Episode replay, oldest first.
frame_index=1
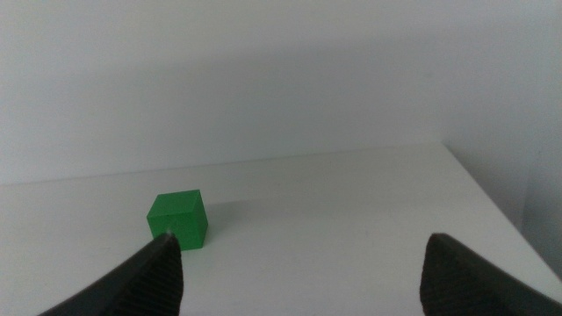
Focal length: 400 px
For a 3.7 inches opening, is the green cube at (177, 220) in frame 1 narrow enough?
Yes
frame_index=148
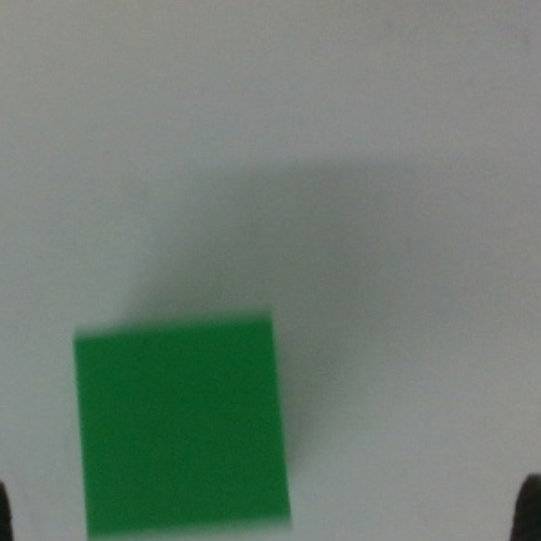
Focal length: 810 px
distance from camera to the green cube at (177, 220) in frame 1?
17.1 inches
